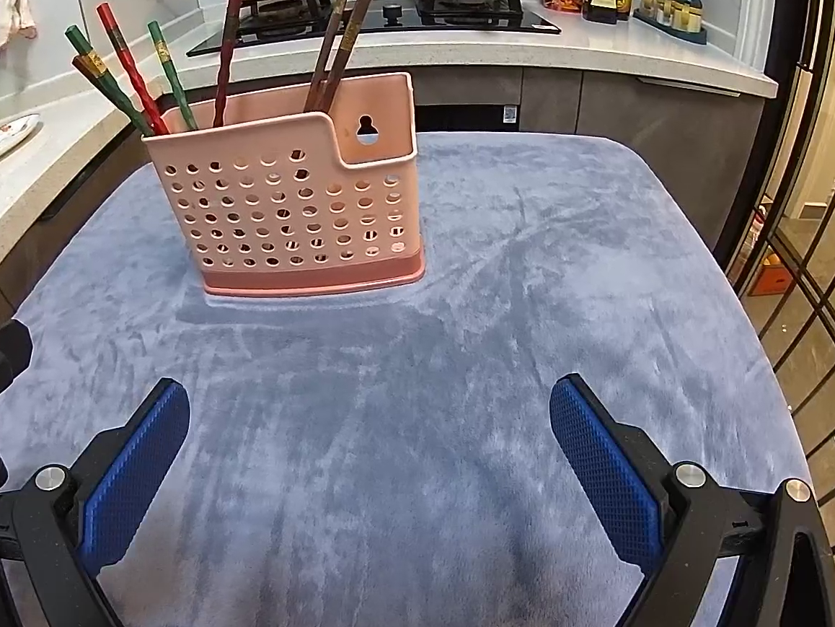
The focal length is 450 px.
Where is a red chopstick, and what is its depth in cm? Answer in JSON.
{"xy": [152, 113], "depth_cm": 27.2}
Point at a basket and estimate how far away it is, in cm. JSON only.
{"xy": [285, 201], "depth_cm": 29.6}
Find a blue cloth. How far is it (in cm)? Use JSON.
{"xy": [373, 524], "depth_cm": 20.8}
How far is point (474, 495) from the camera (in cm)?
21.3
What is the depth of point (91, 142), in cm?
55.6
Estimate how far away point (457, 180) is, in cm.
45.0
